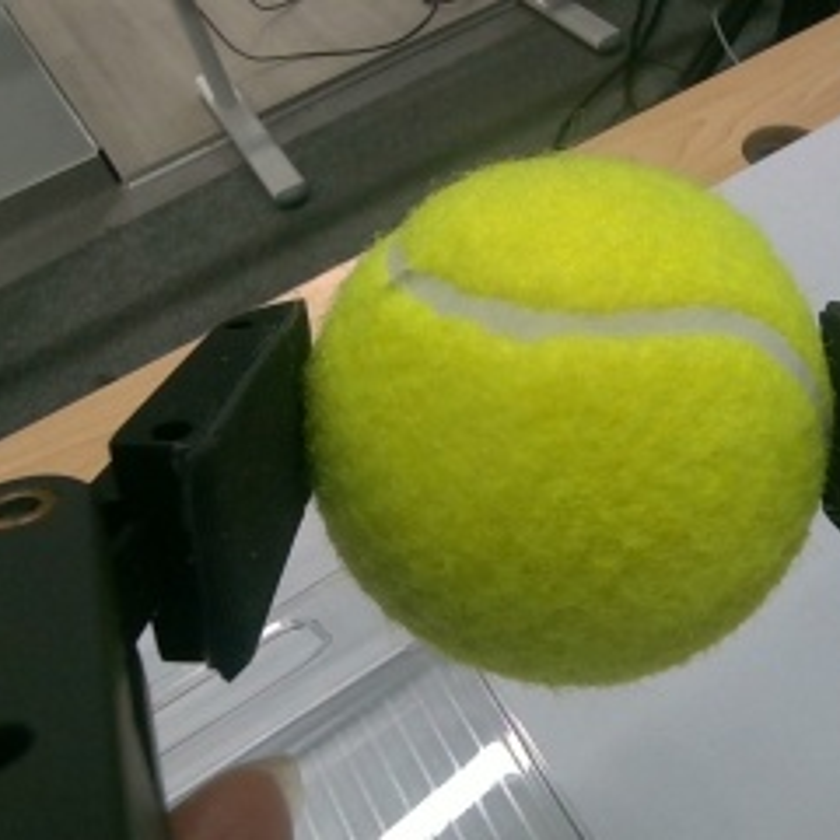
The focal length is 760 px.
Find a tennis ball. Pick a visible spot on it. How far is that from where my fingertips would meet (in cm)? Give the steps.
Where the fingertips would meet: at (548, 387), depth ≈ 10.8 cm
Tennis ball: at (568, 376), depth ≈ 6.4 cm
Ahead = object depth - fingertip depth = 6.4 - 10.8 = -4.4 cm
Right of the fingertips ≈ 0.0 cm
Down from the fingertips ≈ 0.1 cm
Total distance = √(ahead² + right² + down²) = √((-4.4)² + 0.0² + 0.1²) = 4.4 cm
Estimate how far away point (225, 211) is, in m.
1.536
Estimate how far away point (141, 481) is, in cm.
7.1
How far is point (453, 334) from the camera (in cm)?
6.6
